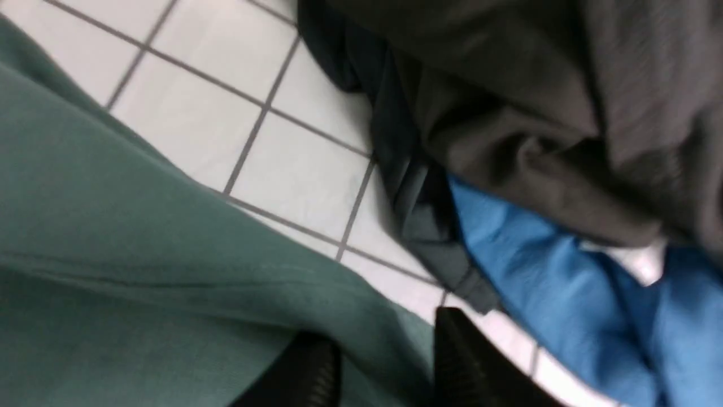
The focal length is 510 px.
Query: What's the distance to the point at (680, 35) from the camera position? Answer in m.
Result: 0.148 m.
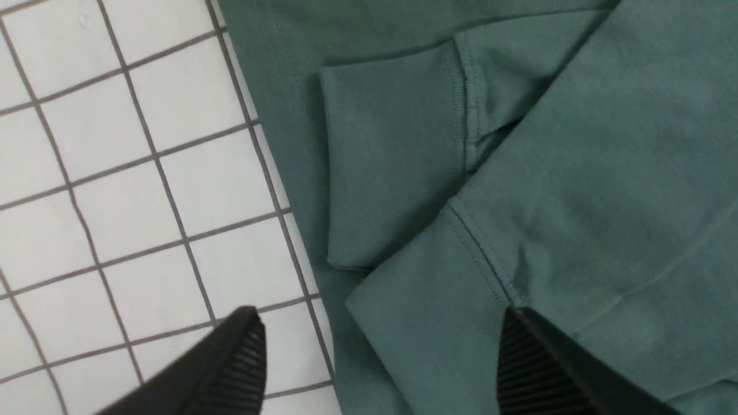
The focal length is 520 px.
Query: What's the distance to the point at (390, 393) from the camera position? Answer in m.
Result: 0.232 m.
